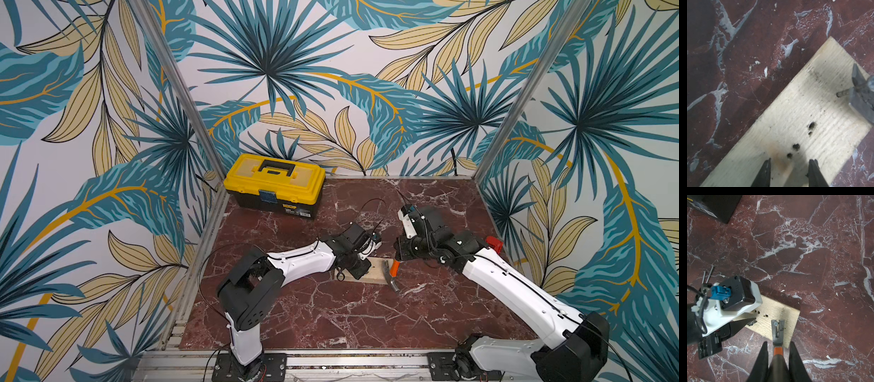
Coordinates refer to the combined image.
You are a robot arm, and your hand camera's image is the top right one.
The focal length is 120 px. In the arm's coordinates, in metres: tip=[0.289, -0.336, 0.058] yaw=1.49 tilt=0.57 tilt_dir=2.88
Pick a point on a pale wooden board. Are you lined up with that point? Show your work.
Pale wooden board: at (803, 118)
Going straight down, the gripper lands at: (789, 162)
Offset right in the picture ≈ 0.011 m
Offset up in the picture ≈ 0.032 m
Picture right, in the arm's axes = (cos(yaw), sin(yaw)) = (cos(1.49), sin(1.49)) = (0.081, 0.997)
Picture up, in the arm's axes = (-sin(yaw), cos(yaw)) = (-0.997, 0.081)
Move = offset right * picture right + offset up * picture up = 0.011 * (0.081, 0.997) + 0.032 * (-0.997, 0.081) = (-0.031, 0.014) m
Target = tip + move = (0.289, -0.336) + (-0.031, 0.014) = (0.258, -0.322) m
Length of the move = sqrt((-0.031)^2 + 0.014^2) = 0.034 m
Lined up (within 0.02 m)? 0.034 >= 0.02, so no
